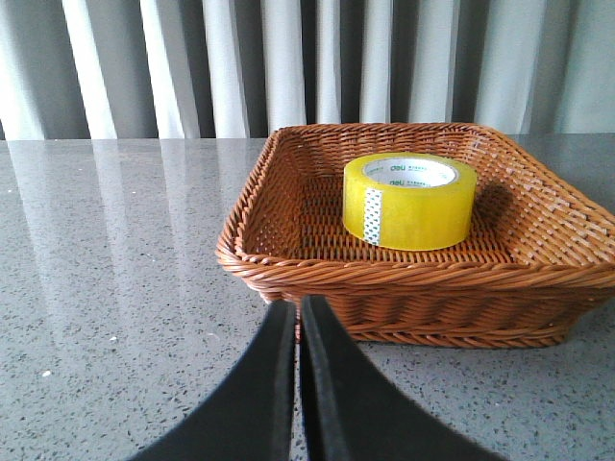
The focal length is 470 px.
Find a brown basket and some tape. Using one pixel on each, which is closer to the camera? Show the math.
Brown basket: at (532, 268), depth ≈ 24.6 cm
Tape: at (408, 201), depth ≈ 36.6 cm
Compare the depths: 24.6 < 36.6
Answer: brown basket
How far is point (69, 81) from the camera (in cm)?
78.3
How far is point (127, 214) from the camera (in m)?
0.492
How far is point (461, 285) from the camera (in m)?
0.243
